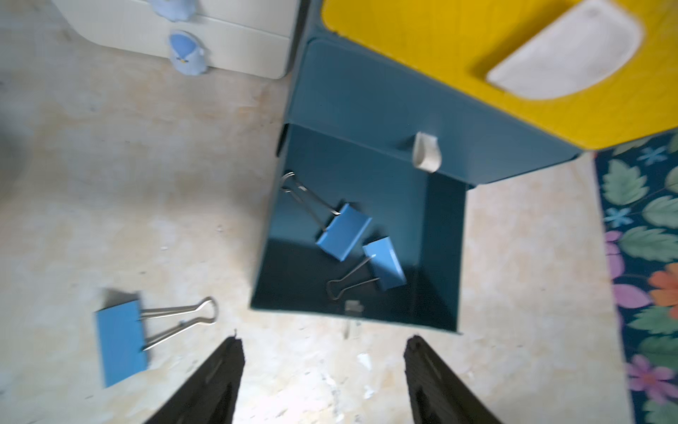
Find the depth of point column 206, row 147.
a: 8.9 inches b: 16.3 inches
Answer:
a
Depth check: is point column 150, row 160 in front of point column 510, row 218 from the camera's point of view?
a: Yes b: No
Answer:
a
How much farther into the scene does point column 214, row 127 lie than point column 224, row 406?
a: 11.3 inches b: 5.7 inches c: 22.3 inches
Answer:
b
Camera distance of point column 280, row 352?
a: 15.5 inches b: 8.7 inches
Answer:
b
distance point column 206, row 147 and point column 224, row 406
a: 8.0 inches b: 15.6 inches c: 30.2 inches d: 4.1 inches
Answer:
a
What's the depth to point column 567, row 81?
a: 3.9 inches b: 6.3 inches
Answer:
a
